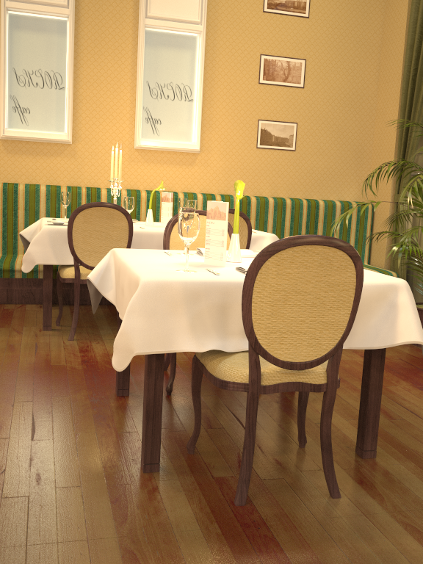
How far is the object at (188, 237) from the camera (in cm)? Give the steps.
Opposite edges: (180, 208), (188, 272)
Real size ≈ 25.1 cm
Size in pixels = √((188 − 180)² + (272 − 208)²) = 64 px
Focal length ≈ 650 px
Depth = focal length × real size / size in pixels = 650 × 25.1 / 64 = 254.9 cm
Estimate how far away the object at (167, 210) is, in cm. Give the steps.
Opposite edges: (165, 191), (164, 225)
Real size ≈ 27.4 cm
Size in pixels = √((165 − 164)² + (225 − 191)²) = 34 px
Depth = focal length × real size / size in pixels = 650 × 27.4 / 34 = 523.8 cm
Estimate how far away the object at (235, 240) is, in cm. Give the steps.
Opposite edges: (238, 179), (233, 262)
Real size ≈ 38.4 cm
Size in pixels = √((238 − 233)² + (262 − 179)²) = 83 px
Depth = focal length × real size / size in pixels = 650 × 38.4 / 83 = 300.7 cm
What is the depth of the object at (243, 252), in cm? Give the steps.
Opposite edges: (196, 251), (257, 253)
Real size ≈ 30.4 cm
Size in pixels = √((257 − 196)² + (253 − 251)²) = 61 px
Depth = focal length × real size / size in pixels = 650 × 30.4 / 61 = 323.9 cm
